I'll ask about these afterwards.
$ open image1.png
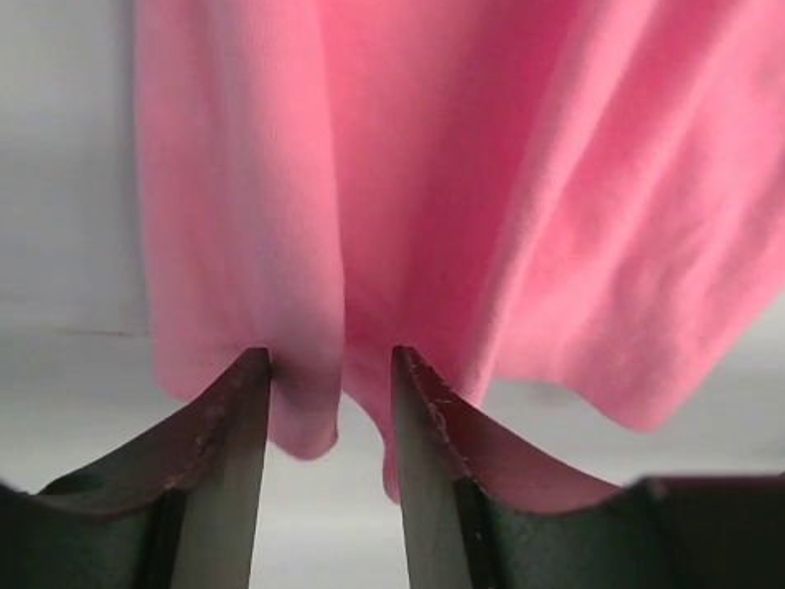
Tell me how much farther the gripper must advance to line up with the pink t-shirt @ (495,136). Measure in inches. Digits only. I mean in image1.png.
1.2

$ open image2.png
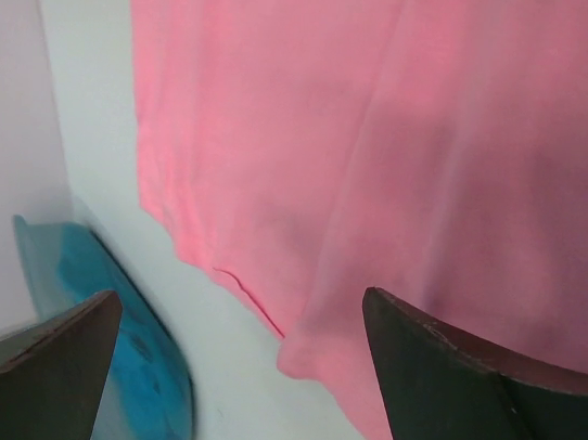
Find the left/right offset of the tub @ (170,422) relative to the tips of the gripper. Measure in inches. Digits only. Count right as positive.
-2.7

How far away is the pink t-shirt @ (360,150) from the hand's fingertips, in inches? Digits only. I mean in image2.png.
2.9

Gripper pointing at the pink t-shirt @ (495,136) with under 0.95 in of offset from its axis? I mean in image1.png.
No.

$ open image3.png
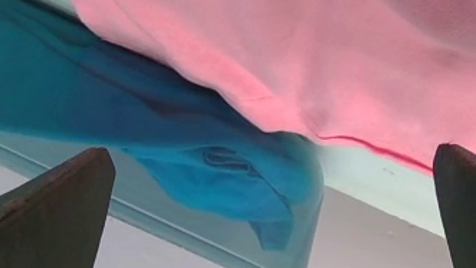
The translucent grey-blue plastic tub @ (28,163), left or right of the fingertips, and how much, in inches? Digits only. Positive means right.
-4.2

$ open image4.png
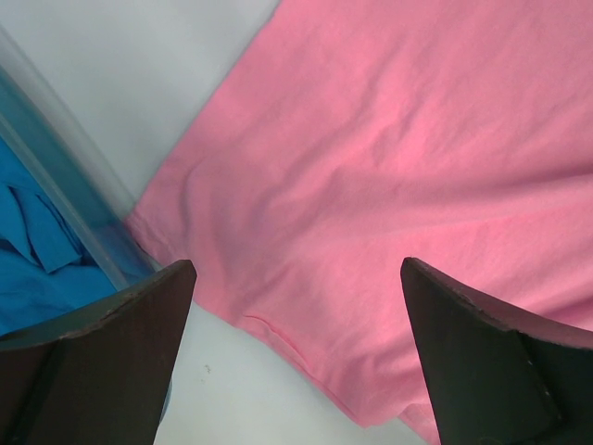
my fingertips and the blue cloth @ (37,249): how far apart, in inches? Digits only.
8.9

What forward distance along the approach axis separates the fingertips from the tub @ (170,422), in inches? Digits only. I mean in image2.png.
1.9

